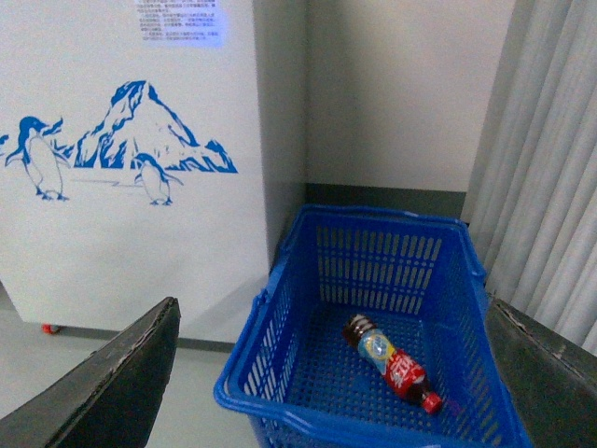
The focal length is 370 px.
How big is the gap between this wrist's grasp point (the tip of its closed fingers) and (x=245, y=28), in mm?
403

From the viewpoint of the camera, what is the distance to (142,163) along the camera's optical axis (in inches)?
20.12

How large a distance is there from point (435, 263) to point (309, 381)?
0.33 meters

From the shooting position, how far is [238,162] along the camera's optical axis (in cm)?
50.0

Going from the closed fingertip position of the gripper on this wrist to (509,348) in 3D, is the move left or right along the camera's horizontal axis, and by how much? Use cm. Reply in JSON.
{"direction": "right", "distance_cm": 4.3}

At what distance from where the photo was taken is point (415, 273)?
0.77 meters

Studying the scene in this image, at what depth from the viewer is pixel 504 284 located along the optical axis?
77.0cm

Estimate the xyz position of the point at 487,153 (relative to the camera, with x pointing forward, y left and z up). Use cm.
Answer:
(83.4, -42.6, 17.0)

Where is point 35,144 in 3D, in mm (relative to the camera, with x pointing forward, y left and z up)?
(510, 364, 117)

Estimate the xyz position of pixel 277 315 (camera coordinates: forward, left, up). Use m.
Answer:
(0.588, 0.034, -0.137)

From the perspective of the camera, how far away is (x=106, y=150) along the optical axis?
0.51 m

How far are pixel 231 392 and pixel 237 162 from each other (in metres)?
0.28

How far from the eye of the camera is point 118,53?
1.432 feet

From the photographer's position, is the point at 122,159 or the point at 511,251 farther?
the point at 511,251

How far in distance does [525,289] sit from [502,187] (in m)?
0.22

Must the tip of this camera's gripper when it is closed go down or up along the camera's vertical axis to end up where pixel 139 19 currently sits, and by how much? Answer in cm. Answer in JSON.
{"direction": "up", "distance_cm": 25.9}

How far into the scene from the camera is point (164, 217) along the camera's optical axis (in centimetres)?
55.4

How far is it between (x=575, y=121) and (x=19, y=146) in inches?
30.76

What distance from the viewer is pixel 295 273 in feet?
2.17

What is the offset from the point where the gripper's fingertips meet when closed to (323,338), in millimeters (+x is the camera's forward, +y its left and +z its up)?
(648, -41, -199)

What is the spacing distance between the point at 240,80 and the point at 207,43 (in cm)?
5.3

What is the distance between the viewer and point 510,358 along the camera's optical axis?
0.09 metres

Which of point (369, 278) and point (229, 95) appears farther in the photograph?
point (369, 278)

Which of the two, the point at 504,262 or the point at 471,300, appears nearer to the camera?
the point at 471,300

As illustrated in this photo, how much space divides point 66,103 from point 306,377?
57.7 centimetres
